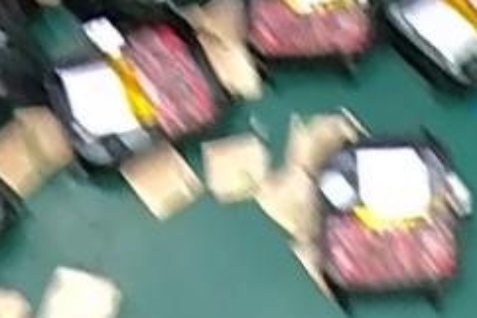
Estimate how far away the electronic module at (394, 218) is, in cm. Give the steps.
Endpoints: (394, 134), (394, 293)
Real size ~ 4.1 cm
Size in pixels = 293 - 134 = 159 px
Focal length ~ 1160 px
Depth = focal length * real size / size in pixels = 1160 * 4.1 / 159 = 29.9 cm
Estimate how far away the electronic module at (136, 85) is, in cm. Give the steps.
Endpoints: (60, 119), (202, 50)
Real size ~ 4.3 cm
Size in pixels = sqrt((202 - 60)**2 + (119 - 50)**2) = 158 px
Depth = focal length * real size / size in pixels = 1160 * 4.3 / 158 = 31.6 cm
